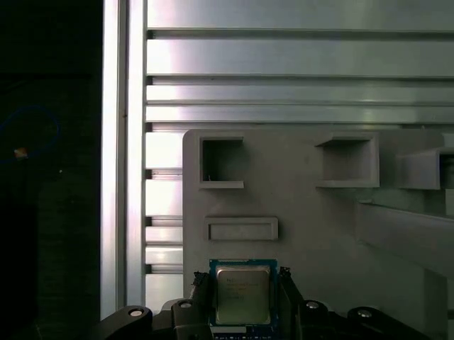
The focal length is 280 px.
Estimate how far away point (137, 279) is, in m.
0.236
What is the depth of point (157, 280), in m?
0.235
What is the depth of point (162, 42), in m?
0.238
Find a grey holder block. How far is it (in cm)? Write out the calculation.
Location: (426, 170)
Edge pixels: (425, 151), (425, 189)
Span in the image = 189 − 151 = 38 px
Real span ≈ 2.8 cm
Distance from the camera = focal length × real span / span in the image = 280 × 2.8 / 38 = 20.6 cm
